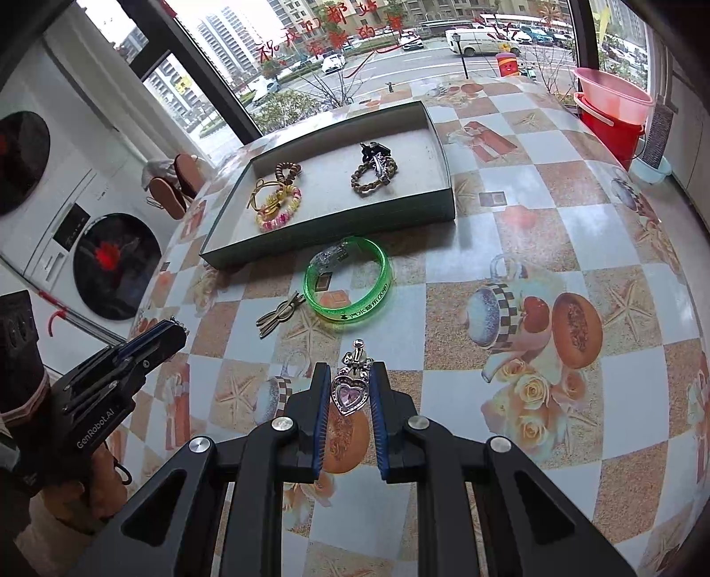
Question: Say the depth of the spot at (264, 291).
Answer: About 267 millimetres.

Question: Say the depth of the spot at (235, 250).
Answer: About 279 millimetres.

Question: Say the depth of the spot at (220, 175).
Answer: About 522 millimetres.

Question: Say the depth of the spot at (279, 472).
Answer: About 61 millimetres.

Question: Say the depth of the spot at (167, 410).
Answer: About 248 millimetres.

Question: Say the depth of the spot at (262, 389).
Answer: About 213 millimetres.

